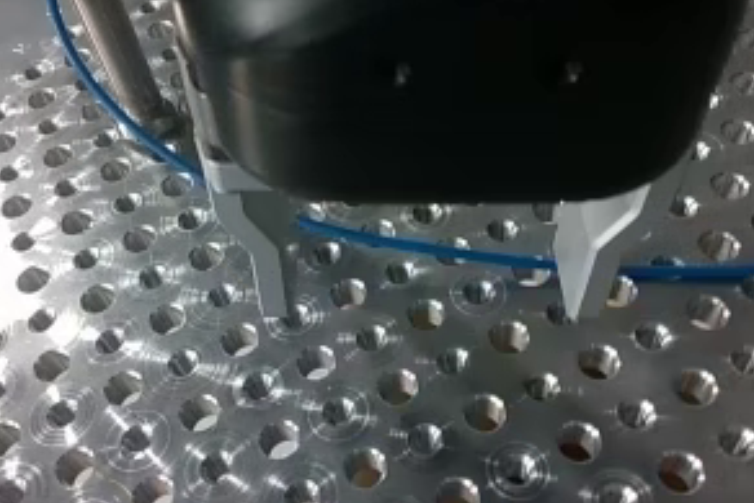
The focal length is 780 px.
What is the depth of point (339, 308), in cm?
18.9
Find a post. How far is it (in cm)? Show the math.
Location: (112, 37)
Edges: (92, 42), (129, 25)
Apparent size = sqrt((129 - 92)^2 + (42 - 25)^2) = 41 px
Physical size: about 1.1 cm
Distance = focal length * physical size / apparent size = 780 * 1.1 / 41 = 20.9 cm
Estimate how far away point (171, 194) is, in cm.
21.8
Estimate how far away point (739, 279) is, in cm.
18.3
